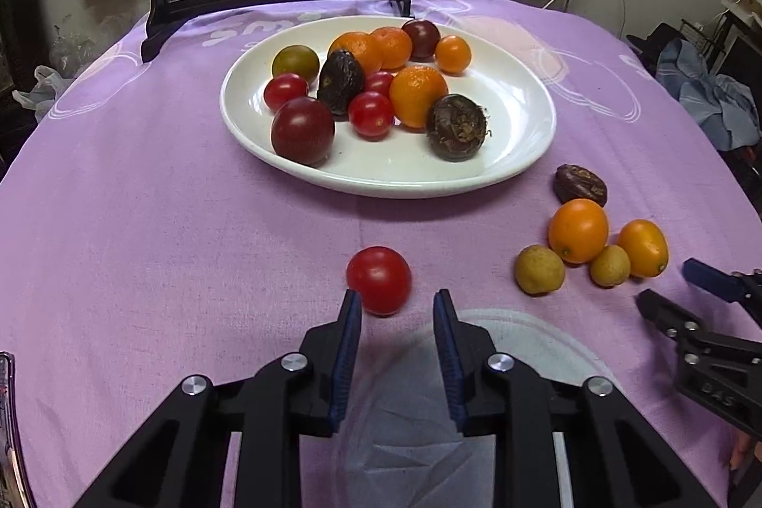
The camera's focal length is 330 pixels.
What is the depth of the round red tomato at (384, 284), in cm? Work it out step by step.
True span ≈ 3.2 cm
Edges: (360, 250), (401, 308)
Apparent span = √((401 - 360)² + (308 - 250)²) = 71 px
Distance from the camera = focal length × true span / apparent span = 330 × 3.2 / 71 = 14.9 cm
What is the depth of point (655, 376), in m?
0.138
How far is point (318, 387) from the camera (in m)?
0.072
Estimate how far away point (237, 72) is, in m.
0.222
